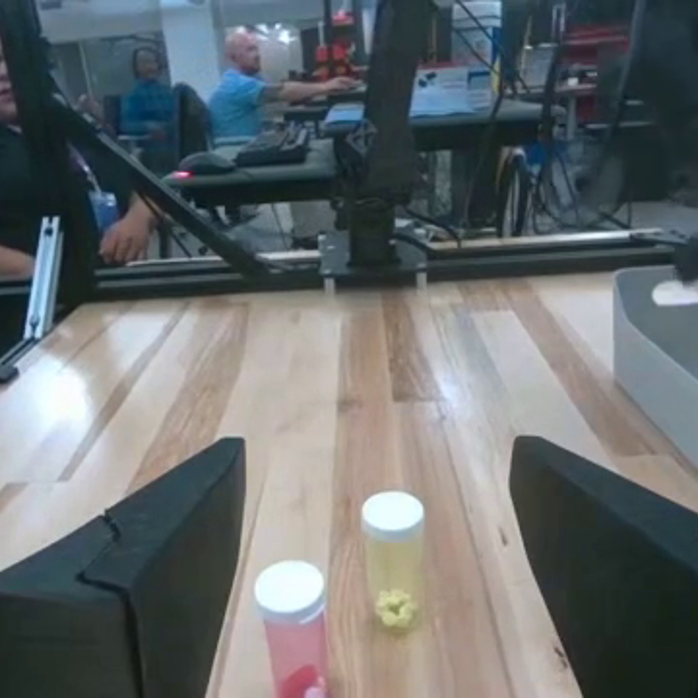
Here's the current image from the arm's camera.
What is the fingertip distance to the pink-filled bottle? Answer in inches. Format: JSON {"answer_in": 5.7}
